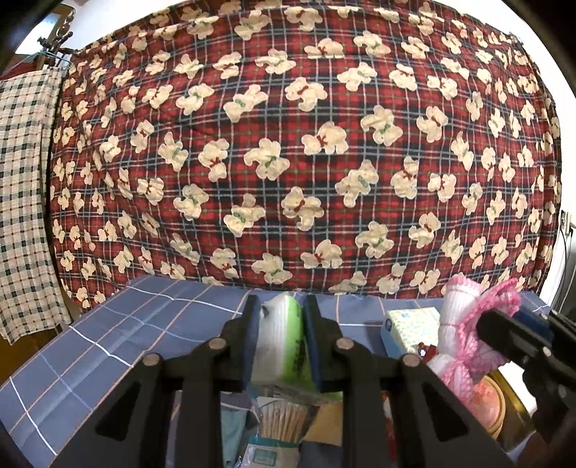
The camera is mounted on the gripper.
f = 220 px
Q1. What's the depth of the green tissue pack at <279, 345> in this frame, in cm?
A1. Maybe 9.3 centimeters.

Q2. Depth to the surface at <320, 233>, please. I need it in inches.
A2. 15.0 inches from the camera.

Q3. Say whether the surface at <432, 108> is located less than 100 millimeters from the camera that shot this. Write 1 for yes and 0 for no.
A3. 0

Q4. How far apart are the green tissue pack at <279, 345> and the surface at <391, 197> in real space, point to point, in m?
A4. The distance is about 0.344 meters.

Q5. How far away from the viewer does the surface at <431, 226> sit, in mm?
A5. Somewhere near 356 millimeters.

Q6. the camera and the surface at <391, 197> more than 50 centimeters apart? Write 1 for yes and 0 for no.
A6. 0

